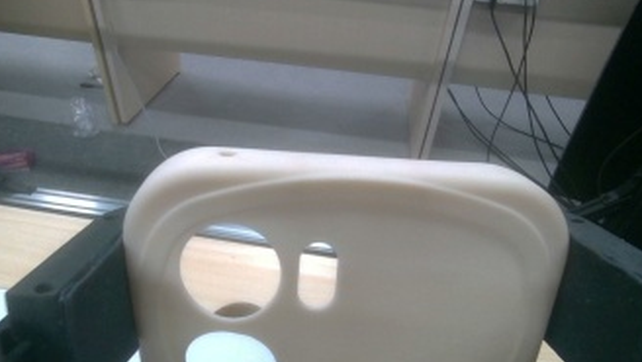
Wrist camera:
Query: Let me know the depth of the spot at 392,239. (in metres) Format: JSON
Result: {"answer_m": 0.077}
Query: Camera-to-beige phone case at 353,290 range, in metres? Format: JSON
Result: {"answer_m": 0.079}
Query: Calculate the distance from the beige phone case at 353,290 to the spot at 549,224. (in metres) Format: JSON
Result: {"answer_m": 0.037}
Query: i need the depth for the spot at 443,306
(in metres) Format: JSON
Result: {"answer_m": 0.080}
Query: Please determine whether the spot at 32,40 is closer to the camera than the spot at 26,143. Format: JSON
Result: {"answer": false}
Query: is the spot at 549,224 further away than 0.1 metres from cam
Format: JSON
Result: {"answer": false}
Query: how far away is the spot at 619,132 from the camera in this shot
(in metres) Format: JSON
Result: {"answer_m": 1.104}
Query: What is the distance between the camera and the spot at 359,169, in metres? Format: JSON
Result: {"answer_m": 0.074}
